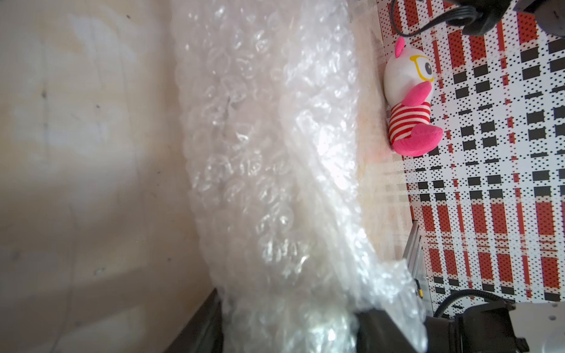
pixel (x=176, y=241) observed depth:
9.1 centimetres
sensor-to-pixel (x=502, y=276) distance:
46.4 centimetres
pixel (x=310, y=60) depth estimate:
6.9 centimetres
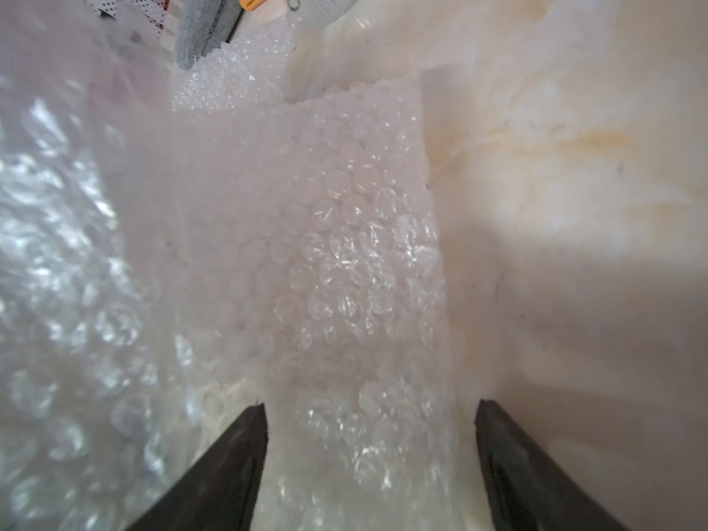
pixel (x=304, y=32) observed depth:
21.0 centimetres
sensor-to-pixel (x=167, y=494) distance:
6.8 centimetres
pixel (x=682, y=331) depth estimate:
7.0 centimetres
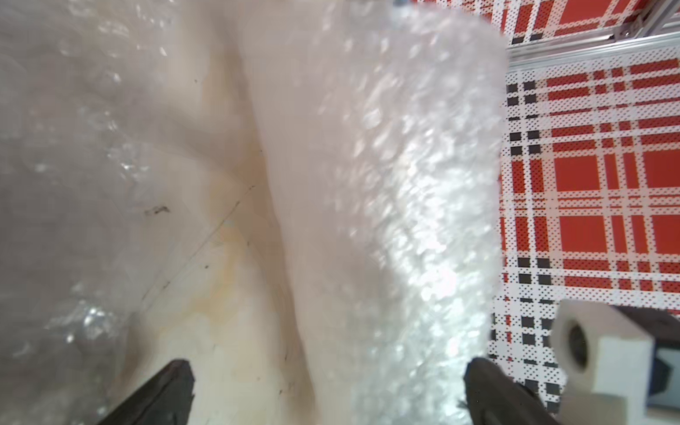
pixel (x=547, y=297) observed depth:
61.4 centimetres
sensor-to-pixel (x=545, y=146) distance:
66.3 centimetres
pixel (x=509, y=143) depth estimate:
68.9 centimetres
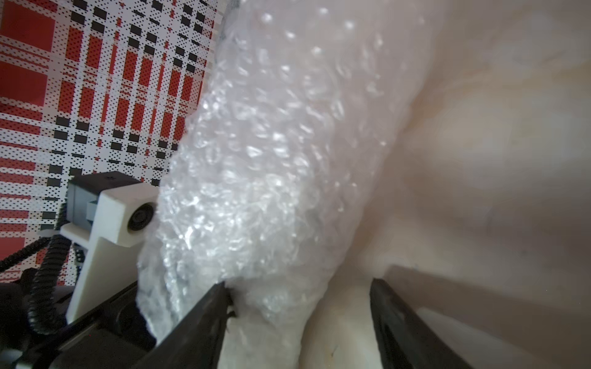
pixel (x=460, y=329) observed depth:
7.4 centimetres
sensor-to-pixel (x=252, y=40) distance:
7.6 centimetres
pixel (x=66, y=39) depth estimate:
47.6 centimetres
